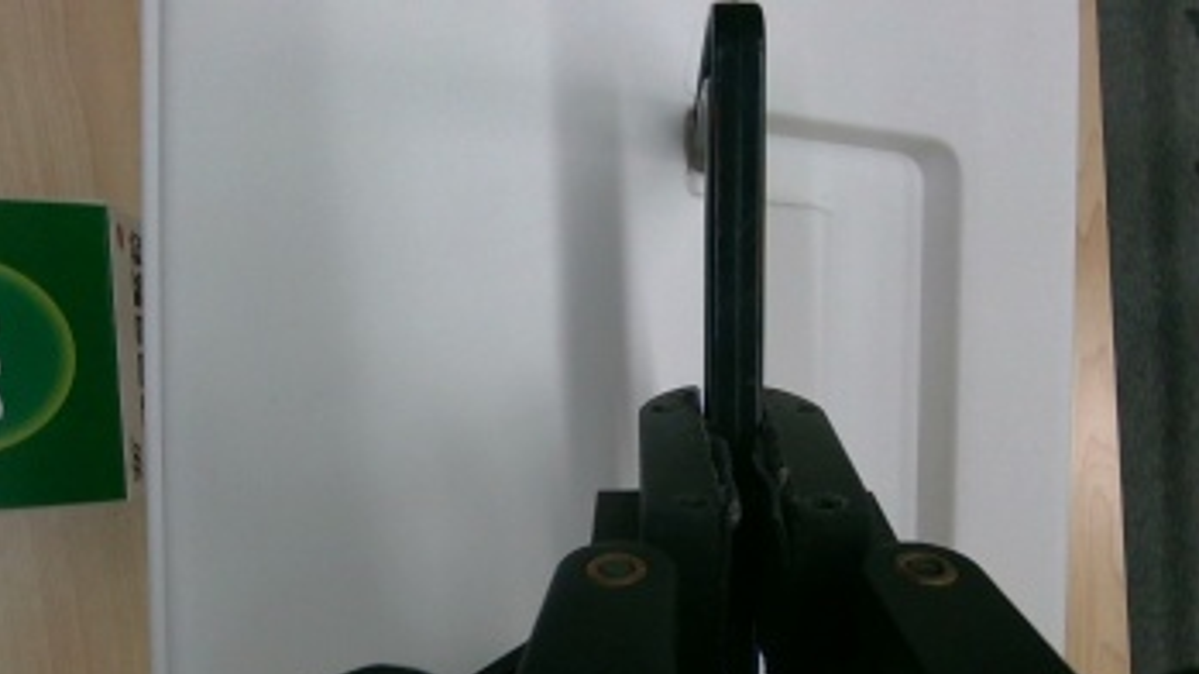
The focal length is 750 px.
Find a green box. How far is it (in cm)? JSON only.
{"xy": [42, 438], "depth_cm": 20.7}
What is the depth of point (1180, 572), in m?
1.338
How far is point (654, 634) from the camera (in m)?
0.063
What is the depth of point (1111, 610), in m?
0.433
